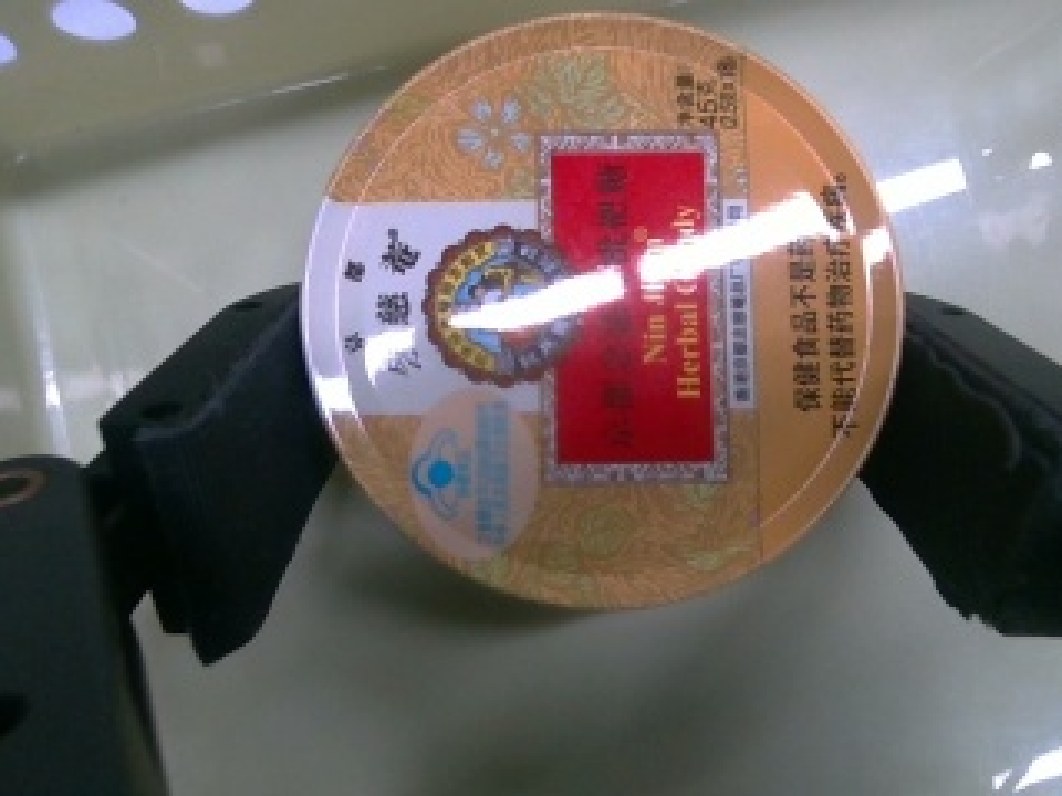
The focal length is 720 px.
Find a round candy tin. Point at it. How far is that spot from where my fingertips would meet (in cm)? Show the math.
Where the fingertips would meet: at (573, 367), depth ≈ 10.8 cm
Round candy tin: at (602, 296), depth ≈ 7.5 cm
Forward = object depth - fingertip depth = 7.5 - 10.8 = -3.3 cm
Right of the fingertips ≈ 0.2 cm
Down from the fingertips ≈ -0.6 cm
Straight-line distance = √(forward² + right² + down²) = √((-3.3)² + 0.2² + (-0.6)²) = 3.4 cm
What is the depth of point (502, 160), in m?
0.07
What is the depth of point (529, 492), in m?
0.07
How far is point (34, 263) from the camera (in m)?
0.10
